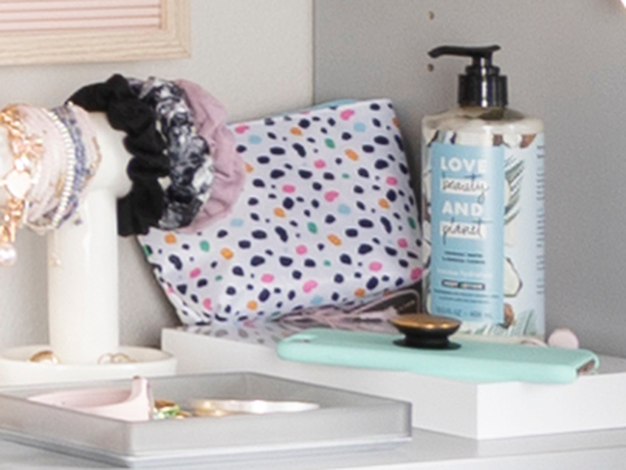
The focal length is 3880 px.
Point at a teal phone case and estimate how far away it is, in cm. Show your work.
Location: (439, 357)
Edges: (279, 346), (598, 365)
Apparent size = √((598 − 279)² + (365 − 346)²) = 320 px
True size ≈ 17.8 cm
Depth = focal length × true size ÷ apparent size = 3880 × 17.8 ÷ 320 = 215.8 cm
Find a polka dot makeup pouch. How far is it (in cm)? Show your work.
Location: (299, 222)
Edges: (174, 304), (403, 152)
Apparent size = √((403 − 174)² + (304 − 152)²) = 275 px
True size ≈ 16.7 cm
Depth = focal length × true size ÷ apparent size = 3880 × 16.7 ÷ 275 = 235.6 cm
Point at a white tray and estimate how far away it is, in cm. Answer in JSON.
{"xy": [200, 433], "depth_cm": 205.9}
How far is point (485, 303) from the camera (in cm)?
224.1
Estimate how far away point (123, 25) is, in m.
2.403
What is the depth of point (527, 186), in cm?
224.8
